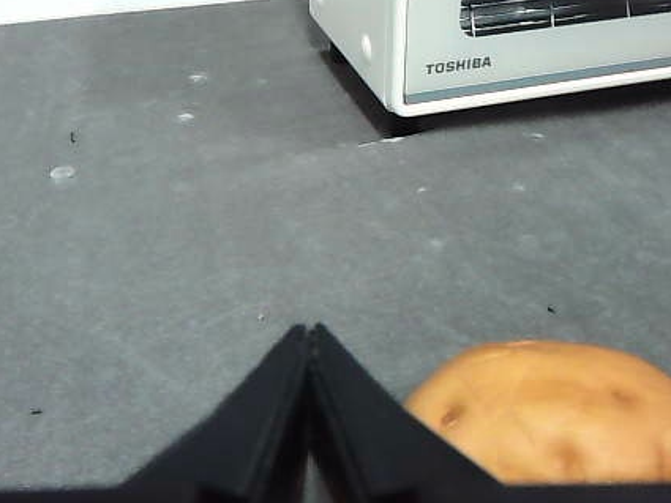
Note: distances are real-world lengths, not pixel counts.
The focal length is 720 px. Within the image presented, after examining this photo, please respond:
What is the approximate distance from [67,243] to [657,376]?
0.28m

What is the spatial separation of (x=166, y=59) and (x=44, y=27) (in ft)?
0.54

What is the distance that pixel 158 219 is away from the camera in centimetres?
38.5

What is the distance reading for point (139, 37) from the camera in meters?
0.63

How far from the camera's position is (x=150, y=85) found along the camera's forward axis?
0.54 meters

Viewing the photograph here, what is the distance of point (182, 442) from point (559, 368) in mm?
149

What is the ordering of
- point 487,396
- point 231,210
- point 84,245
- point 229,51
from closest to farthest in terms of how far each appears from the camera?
point 487,396 → point 84,245 → point 231,210 → point 229,51

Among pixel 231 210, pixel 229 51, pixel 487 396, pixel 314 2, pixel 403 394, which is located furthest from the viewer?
pixel 229 51

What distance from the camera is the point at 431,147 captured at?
17.49 inches

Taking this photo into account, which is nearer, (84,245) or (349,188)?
(84,245)

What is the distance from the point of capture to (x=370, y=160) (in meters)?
0.43

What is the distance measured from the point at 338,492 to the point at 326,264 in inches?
10.15

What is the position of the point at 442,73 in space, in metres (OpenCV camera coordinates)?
(0.064, -0.106, 0.423)

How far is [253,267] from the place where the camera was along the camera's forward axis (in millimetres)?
349

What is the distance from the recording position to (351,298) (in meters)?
0.33

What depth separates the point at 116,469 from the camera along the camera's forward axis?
0.26 meters

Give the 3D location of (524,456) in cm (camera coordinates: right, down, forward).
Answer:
(4.8, 5.2, 18.9)

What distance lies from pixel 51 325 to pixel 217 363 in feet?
0.27

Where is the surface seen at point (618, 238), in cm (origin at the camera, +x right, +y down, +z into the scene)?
(14.0, -0.7, 36.3)

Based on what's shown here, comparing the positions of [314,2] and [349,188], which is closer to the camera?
[349,188]

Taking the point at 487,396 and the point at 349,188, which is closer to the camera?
the point at 487,396

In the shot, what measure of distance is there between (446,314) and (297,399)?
0.22 m

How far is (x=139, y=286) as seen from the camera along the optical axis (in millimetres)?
339
